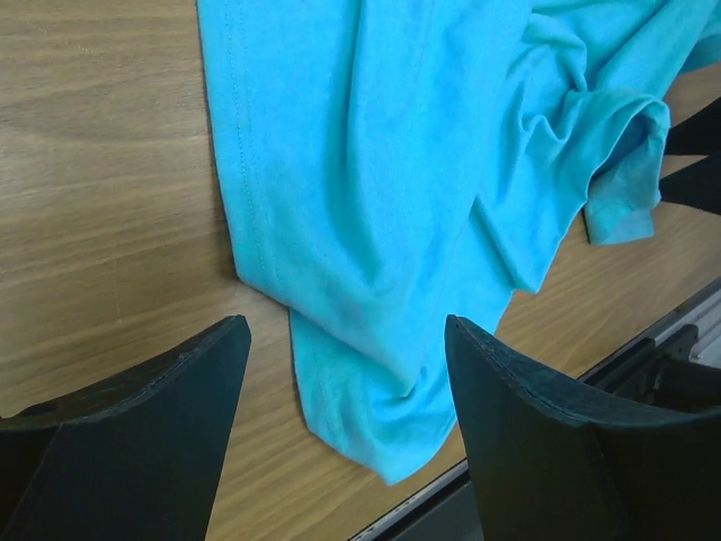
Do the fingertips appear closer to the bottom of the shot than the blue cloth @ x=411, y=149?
Yes.
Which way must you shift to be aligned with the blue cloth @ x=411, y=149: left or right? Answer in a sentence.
With the gripper as reference, the blue cloth @ x=411, y=149 sits to the right.
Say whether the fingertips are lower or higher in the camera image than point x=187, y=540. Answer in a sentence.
In the camera image, the fingertips appear higher than point x=187, y=540.
